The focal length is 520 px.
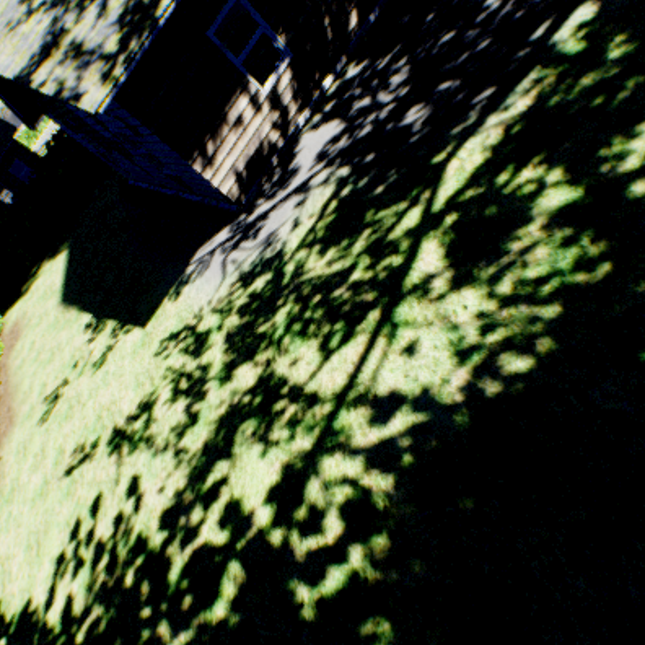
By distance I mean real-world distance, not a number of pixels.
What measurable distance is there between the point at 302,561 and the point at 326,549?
1.15 feet

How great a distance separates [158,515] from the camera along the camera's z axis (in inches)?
307

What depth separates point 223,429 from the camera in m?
7.81

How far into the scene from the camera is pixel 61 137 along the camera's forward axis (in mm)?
24629

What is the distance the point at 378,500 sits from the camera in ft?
17.8

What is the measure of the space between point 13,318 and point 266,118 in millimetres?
17325

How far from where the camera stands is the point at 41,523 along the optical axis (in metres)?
10.3

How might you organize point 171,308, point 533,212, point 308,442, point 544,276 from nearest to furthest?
point 544,276
point 533,212
point 308,442
point 171,308

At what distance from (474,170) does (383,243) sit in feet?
4.92

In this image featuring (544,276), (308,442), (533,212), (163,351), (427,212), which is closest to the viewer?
(544,276)

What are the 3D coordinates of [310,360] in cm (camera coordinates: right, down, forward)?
(-18, 54, 729)

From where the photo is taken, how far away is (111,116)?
34.9 feet

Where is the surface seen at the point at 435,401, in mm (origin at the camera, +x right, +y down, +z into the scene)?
(1188, 844, 5597)

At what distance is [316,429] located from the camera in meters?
6.53

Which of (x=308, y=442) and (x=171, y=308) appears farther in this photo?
(x=171, y=308)

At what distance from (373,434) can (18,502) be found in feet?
33.1

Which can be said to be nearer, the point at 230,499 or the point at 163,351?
the point at 230,499

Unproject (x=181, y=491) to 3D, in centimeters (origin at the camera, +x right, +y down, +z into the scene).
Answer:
(-215, 257, 773)

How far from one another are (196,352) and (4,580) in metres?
6.39

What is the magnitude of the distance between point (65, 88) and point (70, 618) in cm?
876

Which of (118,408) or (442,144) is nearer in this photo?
(442,144)

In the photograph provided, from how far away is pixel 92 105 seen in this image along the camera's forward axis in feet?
26.6

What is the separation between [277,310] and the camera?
8.49 m
